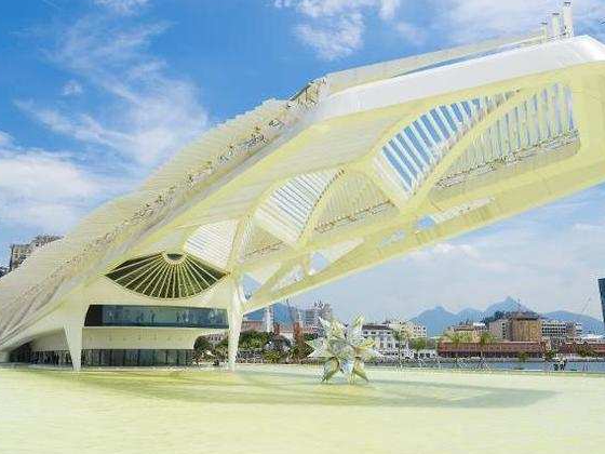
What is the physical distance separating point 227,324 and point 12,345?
57.2 feet

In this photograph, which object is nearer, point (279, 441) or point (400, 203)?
point (279, 441)

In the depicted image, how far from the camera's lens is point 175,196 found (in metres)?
27.8

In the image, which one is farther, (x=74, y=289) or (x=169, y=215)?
(x=74, y=289)

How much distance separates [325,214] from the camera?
32.8 m

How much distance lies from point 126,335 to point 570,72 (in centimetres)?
3741

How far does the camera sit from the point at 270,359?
69.1 metres

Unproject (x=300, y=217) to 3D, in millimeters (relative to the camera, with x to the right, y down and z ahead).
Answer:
(-78, -413, 32616)

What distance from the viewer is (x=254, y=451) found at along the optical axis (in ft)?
33.2

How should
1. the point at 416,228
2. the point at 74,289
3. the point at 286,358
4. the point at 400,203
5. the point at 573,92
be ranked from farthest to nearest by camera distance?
the point at 286,358
the point at 74,289
the point at 416,228
the point at 400,203
the point at 573,92

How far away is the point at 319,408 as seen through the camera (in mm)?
17231

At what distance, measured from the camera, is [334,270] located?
35284mm

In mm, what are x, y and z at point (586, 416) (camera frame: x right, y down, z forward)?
(5941, 3976, 15377)

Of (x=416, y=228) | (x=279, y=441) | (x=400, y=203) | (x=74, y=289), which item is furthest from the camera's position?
(x=74, y=289)

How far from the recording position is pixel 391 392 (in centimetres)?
2300

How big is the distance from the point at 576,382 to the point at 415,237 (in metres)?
8.45

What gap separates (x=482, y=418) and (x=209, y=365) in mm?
39647

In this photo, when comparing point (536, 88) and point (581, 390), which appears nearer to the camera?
point (536, 88)

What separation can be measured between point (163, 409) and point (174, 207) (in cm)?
1184

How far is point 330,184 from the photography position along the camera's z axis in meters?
27.2

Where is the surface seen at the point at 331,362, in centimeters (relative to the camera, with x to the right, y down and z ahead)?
(108, 514, 2749)

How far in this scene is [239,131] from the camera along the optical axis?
23.9 metres

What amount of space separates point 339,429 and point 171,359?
38461mm
